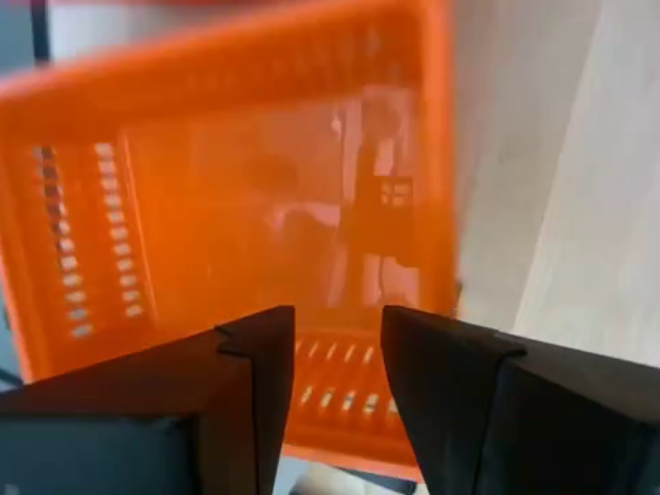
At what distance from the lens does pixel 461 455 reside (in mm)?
74

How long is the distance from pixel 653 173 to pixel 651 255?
49 millimetres

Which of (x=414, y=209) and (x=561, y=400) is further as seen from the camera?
(x=414, y=209)

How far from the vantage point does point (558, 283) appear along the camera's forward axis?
30.4cm

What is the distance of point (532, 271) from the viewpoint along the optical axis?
1.012 ft

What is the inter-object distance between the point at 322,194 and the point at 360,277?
0.060m

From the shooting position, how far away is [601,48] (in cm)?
27.6

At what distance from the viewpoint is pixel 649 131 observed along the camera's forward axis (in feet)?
0.899

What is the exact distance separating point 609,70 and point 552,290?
0.456ft

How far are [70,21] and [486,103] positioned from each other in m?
0.369

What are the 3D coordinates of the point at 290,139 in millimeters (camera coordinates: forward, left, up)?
(289, 26, 70)

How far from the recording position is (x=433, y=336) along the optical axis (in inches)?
3.26

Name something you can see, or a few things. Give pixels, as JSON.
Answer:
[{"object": "orange basket", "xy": [226, 208]}]

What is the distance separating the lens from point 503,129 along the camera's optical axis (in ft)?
0.984

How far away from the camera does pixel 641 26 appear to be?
268 millimetres

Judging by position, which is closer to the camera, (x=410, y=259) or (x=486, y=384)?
(x=486, y=384)

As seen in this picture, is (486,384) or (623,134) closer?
(486,384)

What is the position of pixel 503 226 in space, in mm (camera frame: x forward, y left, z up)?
(309, -117, 14)
